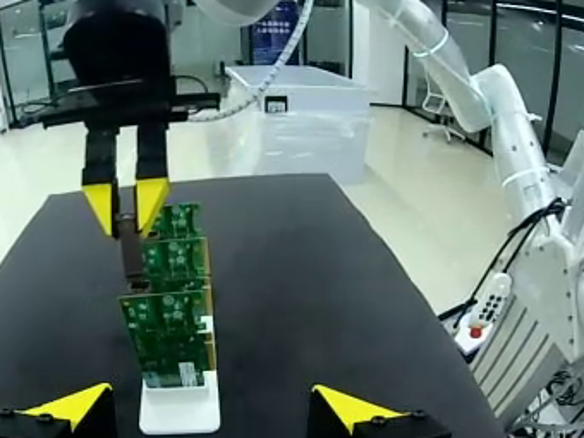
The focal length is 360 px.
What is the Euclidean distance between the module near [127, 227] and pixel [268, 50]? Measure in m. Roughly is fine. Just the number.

5.1

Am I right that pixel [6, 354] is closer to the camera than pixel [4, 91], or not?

yes

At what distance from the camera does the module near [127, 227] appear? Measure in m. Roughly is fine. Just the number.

0.2

